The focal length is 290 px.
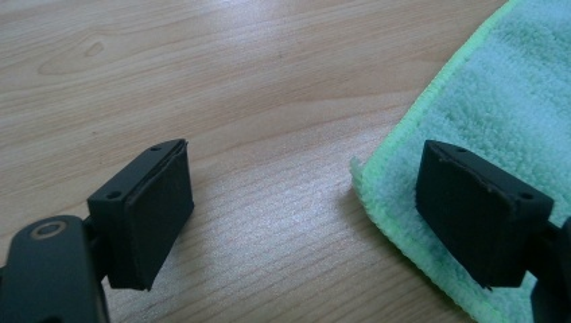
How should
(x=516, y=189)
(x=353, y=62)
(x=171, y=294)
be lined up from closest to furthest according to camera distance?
1. (x=516, y=189)
2. (x=171, y=294)
3. (x=353, y=62)

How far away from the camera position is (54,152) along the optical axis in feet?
0.358

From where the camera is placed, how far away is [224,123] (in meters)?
0.116

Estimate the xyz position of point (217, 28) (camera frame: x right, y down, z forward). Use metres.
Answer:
(-0.032, -0.063, 0.138)

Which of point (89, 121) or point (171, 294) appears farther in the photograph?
point (89, 121)

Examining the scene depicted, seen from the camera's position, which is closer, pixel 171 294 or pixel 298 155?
pixel 171 294

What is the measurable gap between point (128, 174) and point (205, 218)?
37mm

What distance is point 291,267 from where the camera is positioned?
0.093 m

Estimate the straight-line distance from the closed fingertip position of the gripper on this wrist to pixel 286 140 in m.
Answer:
0.014

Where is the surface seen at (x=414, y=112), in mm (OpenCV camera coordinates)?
(45, -17, 103)

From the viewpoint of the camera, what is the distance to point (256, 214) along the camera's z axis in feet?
0.329

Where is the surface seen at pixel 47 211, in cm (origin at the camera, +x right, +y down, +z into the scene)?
(-8.2, 1.7, 10.0)

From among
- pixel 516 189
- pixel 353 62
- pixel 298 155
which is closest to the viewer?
pixel 516 189

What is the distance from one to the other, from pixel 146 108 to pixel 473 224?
0.118 m

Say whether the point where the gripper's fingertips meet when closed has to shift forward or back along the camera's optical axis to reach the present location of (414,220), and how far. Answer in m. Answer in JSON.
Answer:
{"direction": "back", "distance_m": 0.025}

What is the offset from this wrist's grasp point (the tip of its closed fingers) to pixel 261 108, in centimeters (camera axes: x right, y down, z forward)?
(-2.0, -2.4, 0.8)

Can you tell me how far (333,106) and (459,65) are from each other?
5.0cm

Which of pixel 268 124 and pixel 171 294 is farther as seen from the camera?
pixel 268 124

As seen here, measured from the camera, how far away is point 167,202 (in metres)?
0.074

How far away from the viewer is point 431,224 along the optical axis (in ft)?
0.268

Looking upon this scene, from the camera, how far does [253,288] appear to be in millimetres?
90

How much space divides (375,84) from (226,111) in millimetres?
64

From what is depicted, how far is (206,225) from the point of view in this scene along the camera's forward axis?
98 millimetres

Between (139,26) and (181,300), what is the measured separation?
12.4cm

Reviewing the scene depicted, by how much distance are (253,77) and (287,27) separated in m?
0.034

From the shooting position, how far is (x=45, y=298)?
45 millimetres

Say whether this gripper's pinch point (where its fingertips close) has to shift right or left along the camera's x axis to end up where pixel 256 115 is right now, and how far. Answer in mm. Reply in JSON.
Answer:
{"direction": "left", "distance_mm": 22}
